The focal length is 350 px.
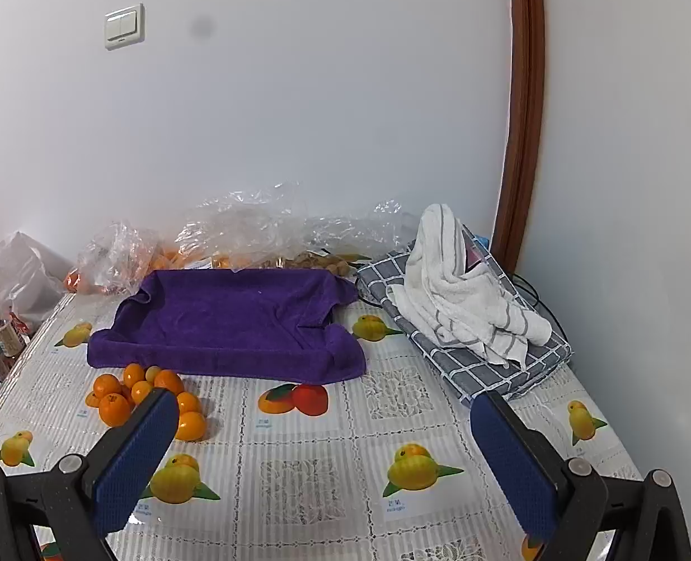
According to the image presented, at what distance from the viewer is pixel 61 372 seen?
372 mm

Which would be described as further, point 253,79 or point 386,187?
point 386,187

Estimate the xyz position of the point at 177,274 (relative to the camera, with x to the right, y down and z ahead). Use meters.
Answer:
(-0.299, -0.013, 0.565)

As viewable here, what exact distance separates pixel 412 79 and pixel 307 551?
28.69 inches

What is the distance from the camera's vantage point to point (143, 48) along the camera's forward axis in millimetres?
464

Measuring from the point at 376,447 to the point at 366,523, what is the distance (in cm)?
9.0

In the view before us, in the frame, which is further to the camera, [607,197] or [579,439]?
[607,197]

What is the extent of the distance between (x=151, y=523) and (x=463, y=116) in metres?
0.809

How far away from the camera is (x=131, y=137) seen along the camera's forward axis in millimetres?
549

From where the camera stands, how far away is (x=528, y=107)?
57.3 centimetres

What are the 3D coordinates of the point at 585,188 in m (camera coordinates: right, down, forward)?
(0.424, -0.165, 0.483)

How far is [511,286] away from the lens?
53.0 cm

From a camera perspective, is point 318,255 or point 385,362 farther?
point 318,255

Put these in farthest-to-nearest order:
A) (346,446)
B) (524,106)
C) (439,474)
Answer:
(524,106) → (346,446) → (439,474)

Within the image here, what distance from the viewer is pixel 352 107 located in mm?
590

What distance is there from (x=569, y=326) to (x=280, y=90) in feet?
2.268

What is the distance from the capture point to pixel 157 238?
0.610 metres

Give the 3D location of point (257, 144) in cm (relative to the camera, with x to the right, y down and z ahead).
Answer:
(-16.4, -26.0, 60.1)

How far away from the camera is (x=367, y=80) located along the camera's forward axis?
56.7 centimetres

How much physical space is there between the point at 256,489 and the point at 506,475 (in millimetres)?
286

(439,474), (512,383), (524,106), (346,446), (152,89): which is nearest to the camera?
(439,474)

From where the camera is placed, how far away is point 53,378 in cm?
35.9

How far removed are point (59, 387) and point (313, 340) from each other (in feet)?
1.278
